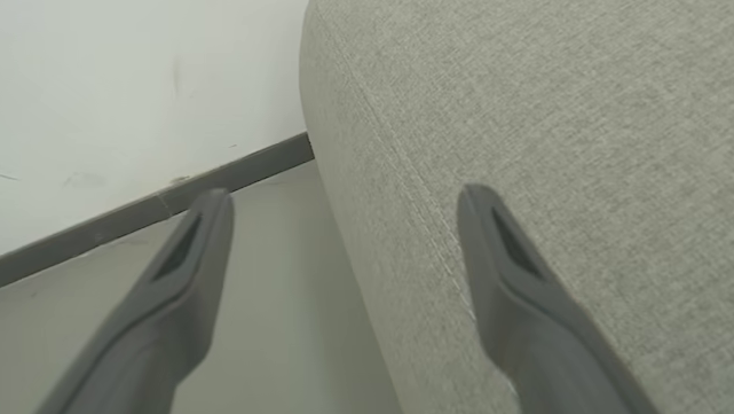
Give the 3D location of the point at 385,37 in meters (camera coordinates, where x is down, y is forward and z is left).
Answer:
(-0.086, 0.290, -0.009)

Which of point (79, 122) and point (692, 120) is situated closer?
point (692, 120)

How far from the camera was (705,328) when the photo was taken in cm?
14.5

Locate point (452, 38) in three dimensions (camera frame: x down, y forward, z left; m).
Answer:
(-0.075, 0.254, -0.038)

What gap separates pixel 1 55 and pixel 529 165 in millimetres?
635

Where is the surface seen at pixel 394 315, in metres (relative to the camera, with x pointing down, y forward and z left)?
(0.047, 0.249, -0.012)

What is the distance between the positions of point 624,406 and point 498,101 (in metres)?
0.163

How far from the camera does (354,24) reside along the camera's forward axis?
1.051 ft

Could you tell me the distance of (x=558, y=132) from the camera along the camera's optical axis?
0.647 feet

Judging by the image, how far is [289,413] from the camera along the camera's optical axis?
551mm

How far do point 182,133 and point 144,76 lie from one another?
0.314ft

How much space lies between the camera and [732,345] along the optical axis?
0.459 feet

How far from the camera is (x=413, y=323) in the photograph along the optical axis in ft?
0.749

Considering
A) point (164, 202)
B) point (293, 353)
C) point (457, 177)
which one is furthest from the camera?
point (164, 202)

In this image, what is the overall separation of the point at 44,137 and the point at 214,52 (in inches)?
9.54

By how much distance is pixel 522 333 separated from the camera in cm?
8.5

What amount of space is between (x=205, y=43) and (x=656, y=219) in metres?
0.605

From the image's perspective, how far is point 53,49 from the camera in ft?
2.014

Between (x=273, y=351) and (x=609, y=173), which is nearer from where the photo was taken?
(x=609, y=173)

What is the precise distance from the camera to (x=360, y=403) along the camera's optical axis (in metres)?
0.540

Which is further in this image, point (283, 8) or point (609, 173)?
point (283, 8)

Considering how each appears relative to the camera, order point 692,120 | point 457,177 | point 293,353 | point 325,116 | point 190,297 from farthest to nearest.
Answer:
1. point 293,353
2. point 325,116
3. point 457,177
4. point 692,120
5. point 190,297

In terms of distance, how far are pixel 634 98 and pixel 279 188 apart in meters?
0.624
